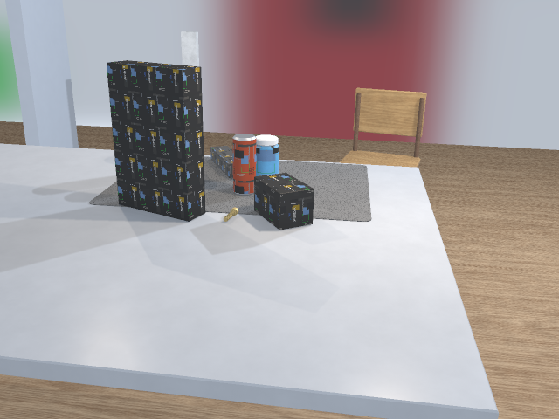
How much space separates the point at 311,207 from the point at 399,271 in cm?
24.5

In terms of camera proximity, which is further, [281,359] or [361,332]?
[361,332]

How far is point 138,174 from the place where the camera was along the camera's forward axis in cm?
113.8

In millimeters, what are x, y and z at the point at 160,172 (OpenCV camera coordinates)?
(-239, -74, 1106)

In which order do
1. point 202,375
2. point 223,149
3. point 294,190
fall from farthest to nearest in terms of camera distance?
point 223,149 → point 294,190 → point 202,375

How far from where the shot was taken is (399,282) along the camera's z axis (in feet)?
2.915

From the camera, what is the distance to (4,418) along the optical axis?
6.114 feet

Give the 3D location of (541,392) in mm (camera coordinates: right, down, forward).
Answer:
(967, 676, 2043)

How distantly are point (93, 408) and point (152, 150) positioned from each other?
121.4 centimetres

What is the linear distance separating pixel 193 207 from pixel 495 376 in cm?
156.6

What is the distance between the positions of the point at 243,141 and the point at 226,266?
0.380 metres

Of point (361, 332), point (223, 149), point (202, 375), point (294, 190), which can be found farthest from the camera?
point (223, 149)

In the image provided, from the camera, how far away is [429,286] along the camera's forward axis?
0.877 meters

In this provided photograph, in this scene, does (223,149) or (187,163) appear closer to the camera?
(187,163)

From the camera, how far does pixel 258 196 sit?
1.146 m

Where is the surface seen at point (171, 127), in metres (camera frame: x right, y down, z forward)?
(-0.206, -0.158, 1.057)

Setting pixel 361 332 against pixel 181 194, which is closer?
pixel 361 332

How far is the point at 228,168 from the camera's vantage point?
4.531 feet

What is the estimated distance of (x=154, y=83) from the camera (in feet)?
3.431

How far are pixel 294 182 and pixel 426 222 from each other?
0.933 ft

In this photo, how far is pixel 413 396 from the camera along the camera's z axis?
63.0 centimetres

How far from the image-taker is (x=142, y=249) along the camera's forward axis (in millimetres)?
988

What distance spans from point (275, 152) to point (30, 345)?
73.0 cm
